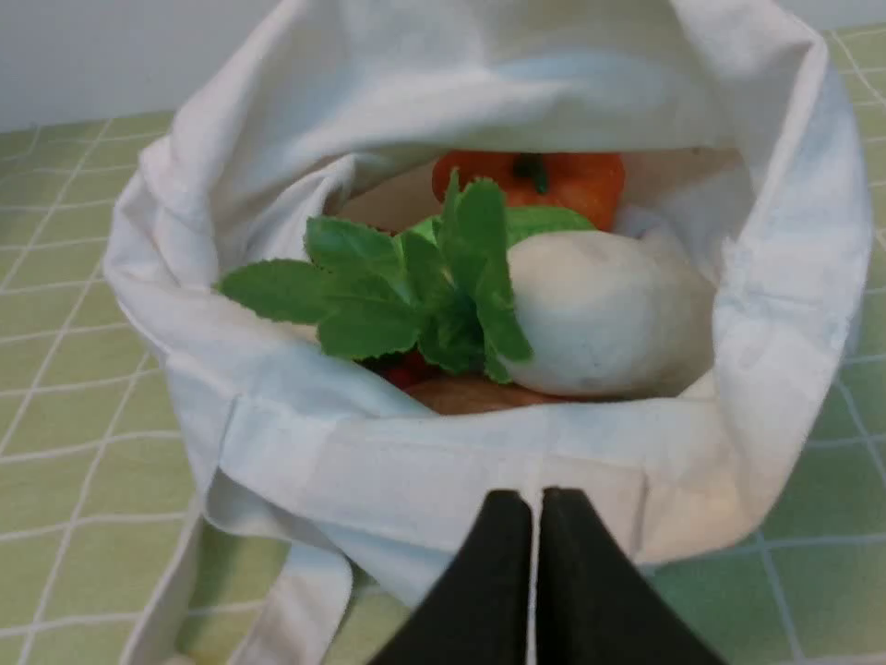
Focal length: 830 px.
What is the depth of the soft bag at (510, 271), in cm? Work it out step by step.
True size: about 18.3 cm
Opposite edges: (165, 371), (865, 170)
Apparent size = sqrt((865 - 165)^2 + (371 - 170)^2) = 728 px
Distance = focal length * true size / apparent size = 830 * 18.3 / 728 = 20.9 cm
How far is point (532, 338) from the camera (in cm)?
22.0
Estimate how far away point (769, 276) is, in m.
0.183
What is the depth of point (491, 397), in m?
0.237
